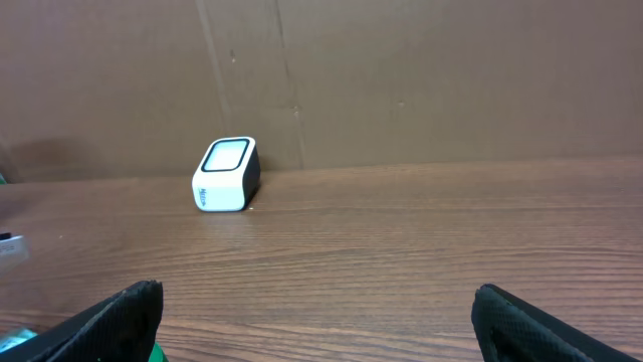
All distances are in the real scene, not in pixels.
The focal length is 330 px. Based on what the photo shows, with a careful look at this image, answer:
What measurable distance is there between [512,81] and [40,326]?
0.716m

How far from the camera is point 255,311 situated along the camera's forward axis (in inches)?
13.25

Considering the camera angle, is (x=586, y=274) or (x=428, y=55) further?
(x=428, y=55)

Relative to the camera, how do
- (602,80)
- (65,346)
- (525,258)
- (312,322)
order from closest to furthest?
(65,346) → (312,322) → (525,258) → (602,80)

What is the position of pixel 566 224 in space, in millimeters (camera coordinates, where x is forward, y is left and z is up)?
(394, -302, -55)

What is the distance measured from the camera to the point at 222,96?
0.626 m

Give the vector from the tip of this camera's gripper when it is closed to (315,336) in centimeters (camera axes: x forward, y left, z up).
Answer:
(20.6, 0.2, -11.0)

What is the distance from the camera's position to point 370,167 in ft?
2.041

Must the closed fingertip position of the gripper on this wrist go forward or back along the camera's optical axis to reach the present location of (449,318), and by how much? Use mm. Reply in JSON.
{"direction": "forward", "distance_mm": 204}

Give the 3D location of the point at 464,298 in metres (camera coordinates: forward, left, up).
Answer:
(0.316, -0.143, -0.116)

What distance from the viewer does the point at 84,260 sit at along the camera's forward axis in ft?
1.512

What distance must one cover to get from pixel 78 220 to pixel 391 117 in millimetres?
590

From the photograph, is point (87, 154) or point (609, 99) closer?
point (609, 99)

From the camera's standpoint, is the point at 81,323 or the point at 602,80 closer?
the point at 81,323

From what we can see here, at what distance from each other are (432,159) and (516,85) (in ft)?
0.580

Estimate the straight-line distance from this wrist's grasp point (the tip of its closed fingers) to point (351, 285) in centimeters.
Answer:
27.2

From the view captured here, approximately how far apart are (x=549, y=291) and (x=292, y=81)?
0.480 m

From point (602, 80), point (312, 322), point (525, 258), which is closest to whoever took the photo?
point (312, 322)

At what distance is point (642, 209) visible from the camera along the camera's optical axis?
1.322ft

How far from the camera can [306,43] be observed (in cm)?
55.6

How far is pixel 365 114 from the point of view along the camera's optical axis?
589 mm

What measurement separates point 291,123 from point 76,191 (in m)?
0.506

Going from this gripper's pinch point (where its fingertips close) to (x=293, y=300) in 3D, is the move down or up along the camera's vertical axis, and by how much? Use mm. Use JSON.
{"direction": "down", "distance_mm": 92}

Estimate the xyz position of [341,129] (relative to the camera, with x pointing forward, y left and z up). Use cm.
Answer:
(60.9, -4.2, 9.4)

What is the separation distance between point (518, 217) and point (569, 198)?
0.090 metres

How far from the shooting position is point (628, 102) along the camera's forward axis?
0.502m

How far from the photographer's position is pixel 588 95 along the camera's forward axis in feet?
1.667
